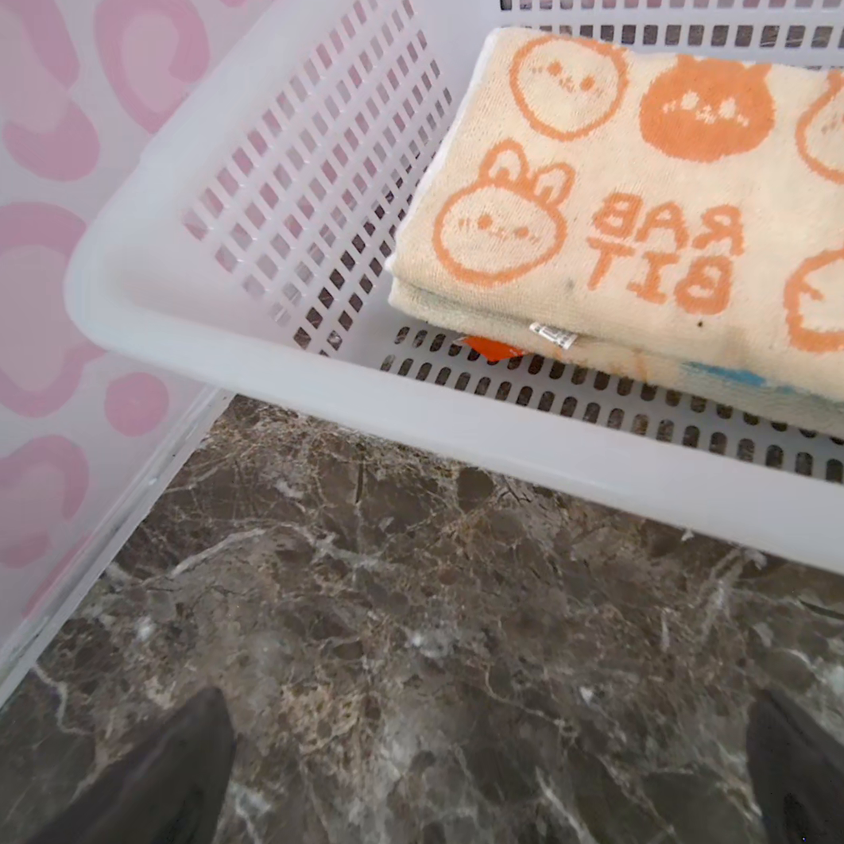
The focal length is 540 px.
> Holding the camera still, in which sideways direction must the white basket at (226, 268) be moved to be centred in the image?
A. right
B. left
A
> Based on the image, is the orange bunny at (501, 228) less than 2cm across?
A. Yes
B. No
B
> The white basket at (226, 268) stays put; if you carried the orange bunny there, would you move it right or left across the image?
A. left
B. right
A
